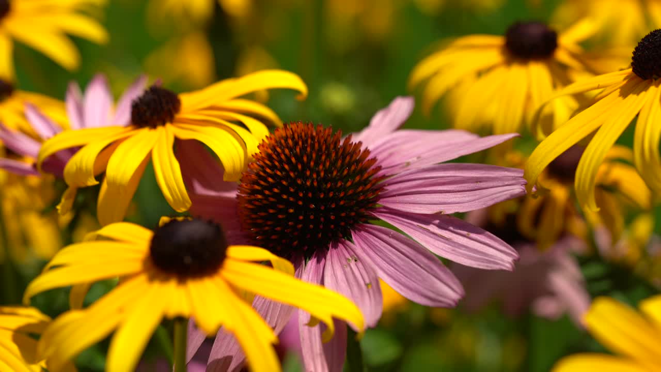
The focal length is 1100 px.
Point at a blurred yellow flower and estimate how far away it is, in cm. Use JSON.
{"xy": [504, 76], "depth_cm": 33.7}
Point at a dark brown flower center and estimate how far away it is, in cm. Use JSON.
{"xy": [307, 189], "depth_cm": 28.5}
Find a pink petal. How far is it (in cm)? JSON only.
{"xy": [429, 148], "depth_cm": 29.8}
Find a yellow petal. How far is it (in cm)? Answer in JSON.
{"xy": [293, 292], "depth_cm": 23.8}
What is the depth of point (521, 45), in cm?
33.8
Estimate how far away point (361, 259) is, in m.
0.272
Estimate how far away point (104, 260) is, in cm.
24.1
